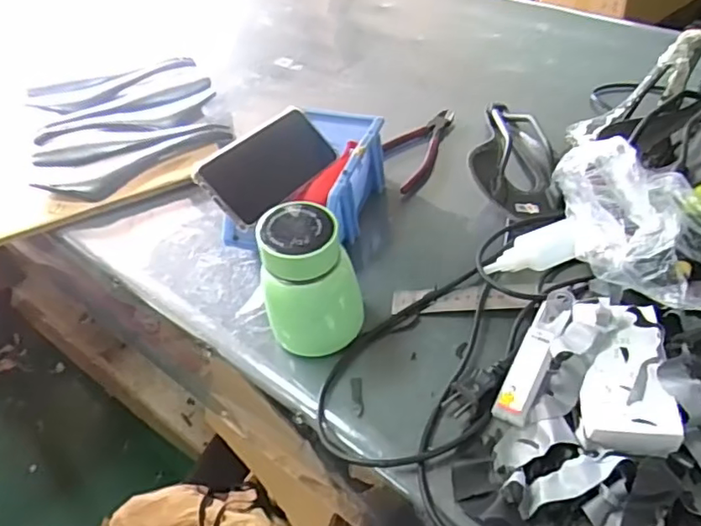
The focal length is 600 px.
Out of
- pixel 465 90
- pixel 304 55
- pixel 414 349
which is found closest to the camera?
pixel 414 349

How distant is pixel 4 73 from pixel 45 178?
2.254 ft

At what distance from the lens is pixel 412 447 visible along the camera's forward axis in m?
0.46

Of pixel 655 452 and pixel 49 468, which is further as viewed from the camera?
pixel 49 468

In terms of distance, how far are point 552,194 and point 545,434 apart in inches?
11.55

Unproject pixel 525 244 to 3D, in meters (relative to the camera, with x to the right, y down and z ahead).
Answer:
(0.168, -0.017, 0.569)

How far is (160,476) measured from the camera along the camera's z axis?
142.3cm

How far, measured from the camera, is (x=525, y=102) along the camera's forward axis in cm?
84.2

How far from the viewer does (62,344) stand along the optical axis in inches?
63.04

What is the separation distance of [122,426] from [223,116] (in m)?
0.99

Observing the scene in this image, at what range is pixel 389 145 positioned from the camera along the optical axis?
756 millimetres

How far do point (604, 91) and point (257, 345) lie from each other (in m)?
0.56

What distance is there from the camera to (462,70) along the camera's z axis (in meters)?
0.94

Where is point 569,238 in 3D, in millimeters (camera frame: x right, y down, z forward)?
(204, -23, 551)

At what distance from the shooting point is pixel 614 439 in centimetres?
41.5

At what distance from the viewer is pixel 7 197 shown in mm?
1089

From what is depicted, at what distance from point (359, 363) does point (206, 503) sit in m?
0.57

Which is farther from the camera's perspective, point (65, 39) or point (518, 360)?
point (65, 39)

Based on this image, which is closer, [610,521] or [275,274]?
[610,521]

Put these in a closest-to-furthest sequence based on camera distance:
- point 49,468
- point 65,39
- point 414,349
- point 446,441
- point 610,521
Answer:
point 610,521
point 446,441
point 414,349
point 65,39
point 49,468

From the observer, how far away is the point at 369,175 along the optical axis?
0.67 meters

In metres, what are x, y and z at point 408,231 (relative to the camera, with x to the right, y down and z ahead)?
(0.065, -0.035, 0.672)

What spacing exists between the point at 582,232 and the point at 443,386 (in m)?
0.20
